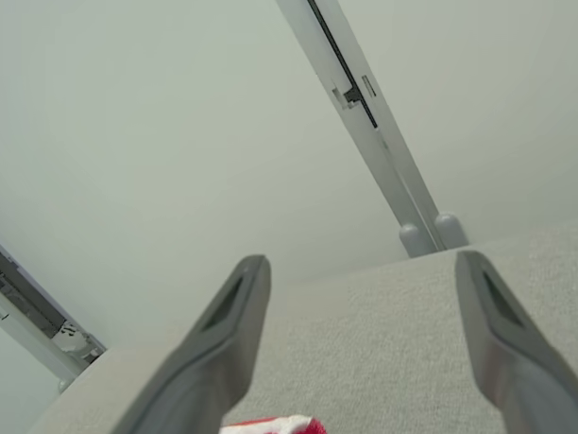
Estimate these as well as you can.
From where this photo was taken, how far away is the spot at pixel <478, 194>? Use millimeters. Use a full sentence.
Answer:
The distance from the camera to the spot at pixel <478, 194> is 723 mm.
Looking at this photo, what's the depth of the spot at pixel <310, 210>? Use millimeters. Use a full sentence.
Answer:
From the viewpoint of this photo, the spot at pixel <310, 210> is 871 mm away.
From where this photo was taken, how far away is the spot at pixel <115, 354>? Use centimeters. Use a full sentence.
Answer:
From the viewpoint of this photo, the spot at pixel <115, 354> is 70.5 cm away.
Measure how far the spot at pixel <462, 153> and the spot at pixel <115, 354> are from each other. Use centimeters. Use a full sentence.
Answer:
The distance from the spot at pixel <462, 153> to the spot at pixel <115, 354> is 59.9 cm.
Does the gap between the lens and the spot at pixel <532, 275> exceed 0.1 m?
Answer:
yep
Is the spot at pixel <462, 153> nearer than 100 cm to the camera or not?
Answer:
yep
